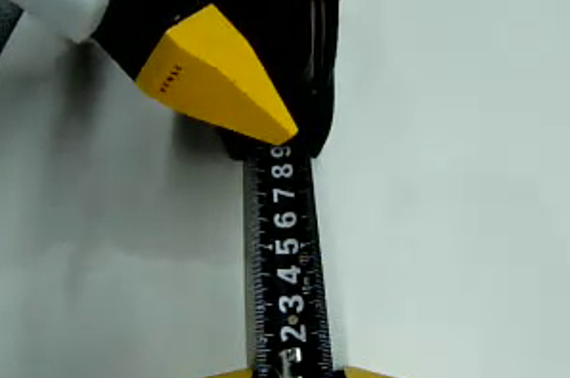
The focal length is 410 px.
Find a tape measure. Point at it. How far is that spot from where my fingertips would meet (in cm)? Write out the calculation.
Where the fingertips would meet: at (312, 354), depth: about 12.5 cm
Tape measure: at (291, 348), depth: about 10.8 cm
Forward = object depth - fingertip depth = 10.8 - 12.5 = -1.7 cm
Right of the fingertips: about -0.6 cm
Down from the fingertips: about -1.1 cm
Total distance = sqrt(forward^2 + right^2 + down^2) = sqrt((-1.7)^2 + (-0.6)^2 + (-1.1)^2) = 2.1 cm
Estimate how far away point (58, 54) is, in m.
0.207
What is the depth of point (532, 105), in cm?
17.7
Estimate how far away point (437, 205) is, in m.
0.155
